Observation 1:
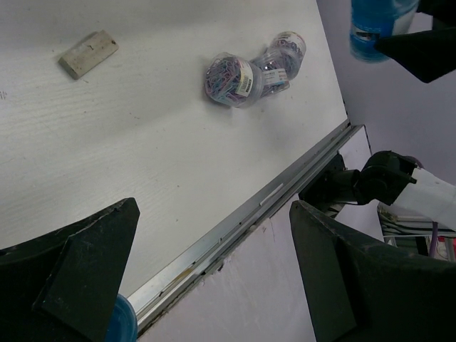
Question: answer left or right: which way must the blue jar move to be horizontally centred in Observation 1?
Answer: left

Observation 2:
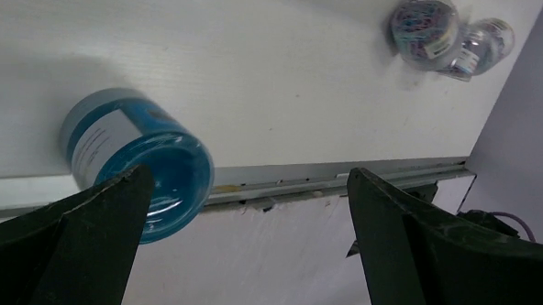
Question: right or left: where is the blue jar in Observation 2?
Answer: left

